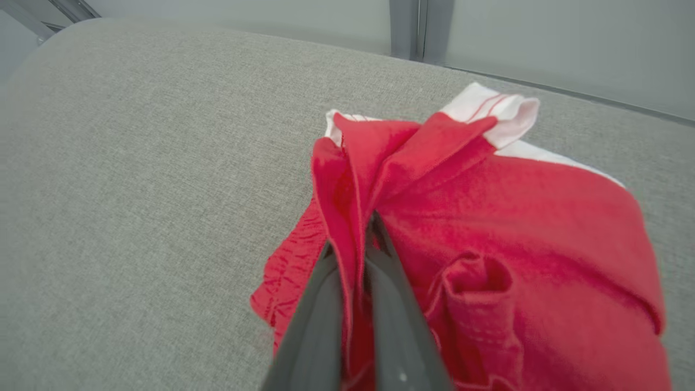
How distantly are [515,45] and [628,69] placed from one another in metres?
0.170

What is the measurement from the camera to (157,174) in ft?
0.651

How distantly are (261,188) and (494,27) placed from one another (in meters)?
0.465

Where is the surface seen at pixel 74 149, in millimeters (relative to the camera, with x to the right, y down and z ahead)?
(-241, -42, 225)

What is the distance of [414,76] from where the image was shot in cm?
21.7

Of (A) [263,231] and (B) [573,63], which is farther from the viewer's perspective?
(B) [573,63]

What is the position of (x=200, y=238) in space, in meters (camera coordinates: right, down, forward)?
(-0.096, 0.028, 0.174)

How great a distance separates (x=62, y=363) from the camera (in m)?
0.161

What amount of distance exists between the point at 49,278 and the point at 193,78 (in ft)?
0.628

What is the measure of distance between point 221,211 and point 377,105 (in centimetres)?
13.5

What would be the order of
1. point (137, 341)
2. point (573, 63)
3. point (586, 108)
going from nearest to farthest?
1. point (137, 341)
2. point (586, 108)
3. point (573, 63)

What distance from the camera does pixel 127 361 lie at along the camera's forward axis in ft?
0.505

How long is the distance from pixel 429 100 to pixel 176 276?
0.698ft

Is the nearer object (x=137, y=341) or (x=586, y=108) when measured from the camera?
(x=137, y=341)

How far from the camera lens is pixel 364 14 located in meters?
0.491

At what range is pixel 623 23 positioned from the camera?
1.116 ft

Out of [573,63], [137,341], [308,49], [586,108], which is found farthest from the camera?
[573,63]

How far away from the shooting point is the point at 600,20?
350mm

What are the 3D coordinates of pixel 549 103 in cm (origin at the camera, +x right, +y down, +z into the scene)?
(14.2, -6.5, 18.6)

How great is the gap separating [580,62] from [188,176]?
56.9 centimetres

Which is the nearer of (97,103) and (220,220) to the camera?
(220,220)

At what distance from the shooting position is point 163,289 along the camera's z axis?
165mm

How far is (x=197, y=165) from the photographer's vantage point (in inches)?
7.73
